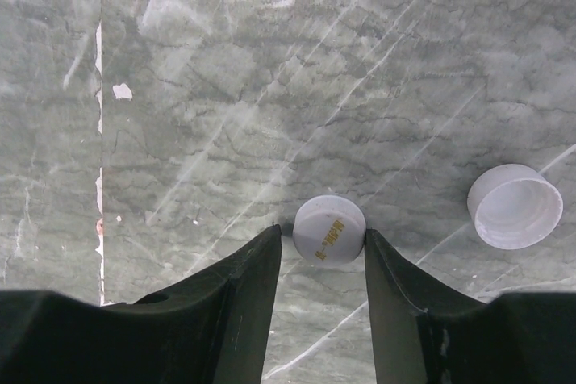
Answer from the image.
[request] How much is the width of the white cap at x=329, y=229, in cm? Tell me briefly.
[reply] To grasp the white cap at x=329, y=229, the gripper must open about 3.0cm.
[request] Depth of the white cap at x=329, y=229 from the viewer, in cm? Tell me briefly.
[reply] The white cap at x=329, y=229 appears at a camera distance of 14.3cm.
